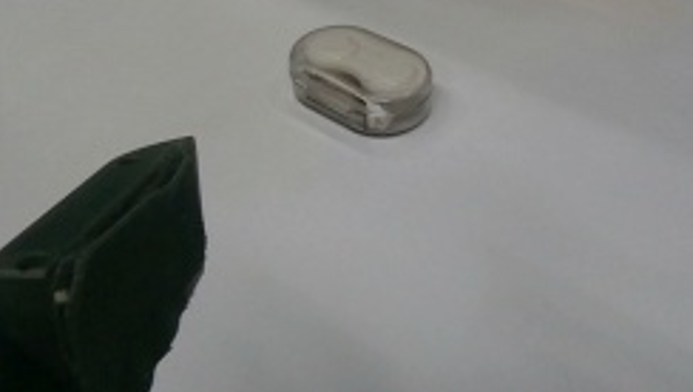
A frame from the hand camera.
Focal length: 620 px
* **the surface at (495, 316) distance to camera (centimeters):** 19
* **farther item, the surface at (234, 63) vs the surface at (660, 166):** surface at (234, 63)
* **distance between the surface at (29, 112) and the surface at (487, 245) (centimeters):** 20
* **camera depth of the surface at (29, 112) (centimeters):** 27
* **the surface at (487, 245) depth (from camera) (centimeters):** 21
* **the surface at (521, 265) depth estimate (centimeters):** 20
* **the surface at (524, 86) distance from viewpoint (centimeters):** 26
